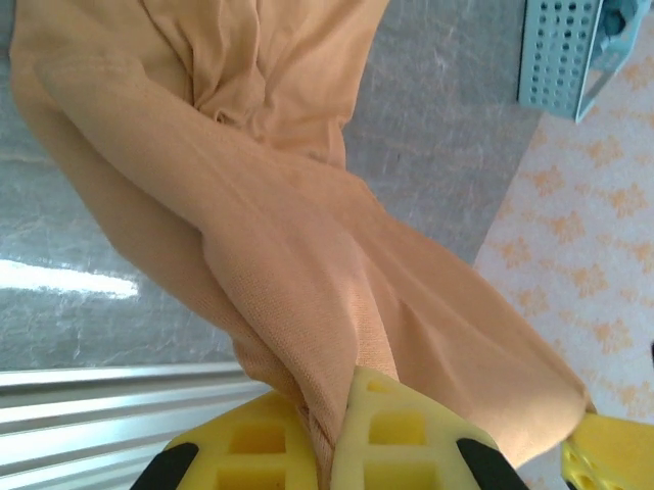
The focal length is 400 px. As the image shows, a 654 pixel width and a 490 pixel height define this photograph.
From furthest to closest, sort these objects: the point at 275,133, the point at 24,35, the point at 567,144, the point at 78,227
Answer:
the point at 567,144
the point at 275,133
the point at 78,227
the point at 24,35

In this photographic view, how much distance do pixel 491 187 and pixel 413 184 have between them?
233mm

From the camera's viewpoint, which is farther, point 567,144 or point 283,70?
point 567,144

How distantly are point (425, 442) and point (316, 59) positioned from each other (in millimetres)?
265

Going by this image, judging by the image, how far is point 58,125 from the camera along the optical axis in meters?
0.158

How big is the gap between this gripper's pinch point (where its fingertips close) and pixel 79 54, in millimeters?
175

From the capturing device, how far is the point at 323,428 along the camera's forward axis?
0.220 feet

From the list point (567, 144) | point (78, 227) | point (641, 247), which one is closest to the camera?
point (78, 227)

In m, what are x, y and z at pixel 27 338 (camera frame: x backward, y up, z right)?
(-0.216, -0.050, -0.160)

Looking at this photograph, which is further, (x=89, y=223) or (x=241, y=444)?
(x=89, y=223)

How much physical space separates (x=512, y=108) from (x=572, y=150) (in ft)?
0.708

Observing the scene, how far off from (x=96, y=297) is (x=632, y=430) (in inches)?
10.94

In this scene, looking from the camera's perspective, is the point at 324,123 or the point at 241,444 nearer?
the point at 241,444

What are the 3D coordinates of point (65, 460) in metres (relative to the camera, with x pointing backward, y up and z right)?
(-0.262, -0.142, -0.169)

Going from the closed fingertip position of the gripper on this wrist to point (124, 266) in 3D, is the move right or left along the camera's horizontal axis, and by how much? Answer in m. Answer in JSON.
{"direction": "left", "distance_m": 0.120}

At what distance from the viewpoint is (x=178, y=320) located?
28.5 centimetres

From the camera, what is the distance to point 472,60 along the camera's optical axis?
1.443ft

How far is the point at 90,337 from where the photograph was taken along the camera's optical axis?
242mm

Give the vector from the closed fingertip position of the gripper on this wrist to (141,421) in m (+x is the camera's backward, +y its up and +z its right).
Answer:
(-0.202, -0.095, -0.135)

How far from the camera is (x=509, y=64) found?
0.510m

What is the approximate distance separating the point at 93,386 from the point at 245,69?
22.0 cm

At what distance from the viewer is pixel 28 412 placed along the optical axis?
0.233 m

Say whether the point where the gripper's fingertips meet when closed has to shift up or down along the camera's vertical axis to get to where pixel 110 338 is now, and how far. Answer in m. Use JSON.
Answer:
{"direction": "down", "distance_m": 0.024}

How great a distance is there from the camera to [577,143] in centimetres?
69.7

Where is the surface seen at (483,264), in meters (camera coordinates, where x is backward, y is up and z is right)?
(-0.743, -0.035, 0.300)

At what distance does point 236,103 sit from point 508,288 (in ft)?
2.057

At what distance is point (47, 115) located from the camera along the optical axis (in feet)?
0.532
